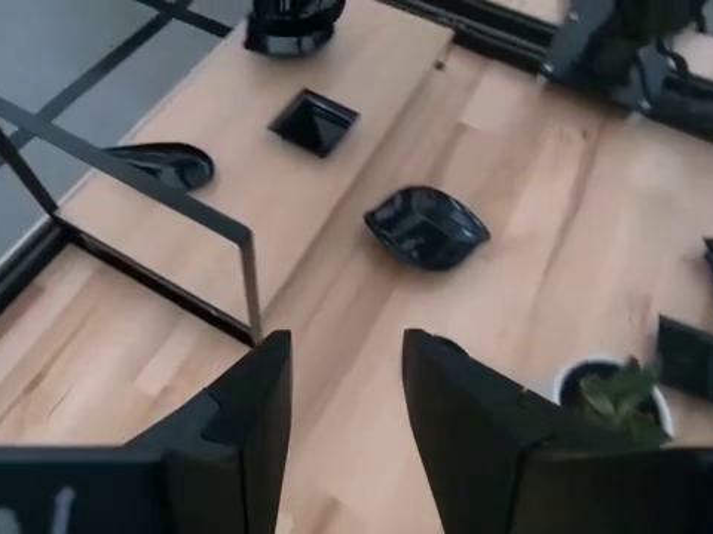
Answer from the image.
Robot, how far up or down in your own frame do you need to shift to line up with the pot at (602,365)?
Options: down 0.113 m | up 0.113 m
down 0.113 m
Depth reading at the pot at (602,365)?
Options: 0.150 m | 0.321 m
0.321 m
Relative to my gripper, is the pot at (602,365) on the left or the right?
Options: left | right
right
